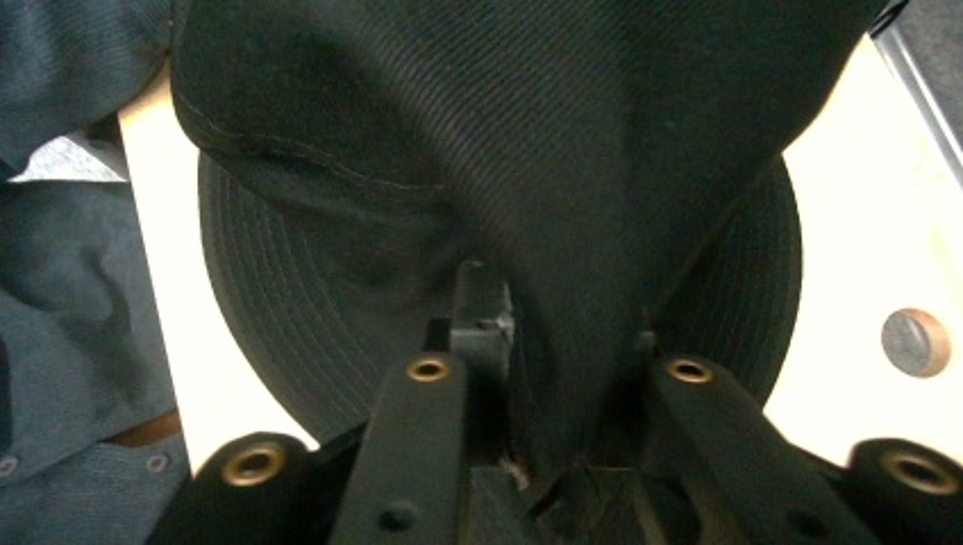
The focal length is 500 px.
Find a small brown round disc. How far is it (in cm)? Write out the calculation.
Position in the image: (916, 341)
Endpoints: (882, 344), (948, 344)
Span in the image = 948 - 882 = 66 px
Real span: about 4.6 cm
Distance from the camera = focal length * real span / span in the image = 500 * 4.6 / 66 = 34.8 cm
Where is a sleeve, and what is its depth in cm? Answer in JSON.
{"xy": [69, 307], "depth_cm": 36.5}
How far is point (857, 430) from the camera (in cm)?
34.2
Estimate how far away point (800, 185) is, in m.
0.38
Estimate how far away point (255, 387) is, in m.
0.35
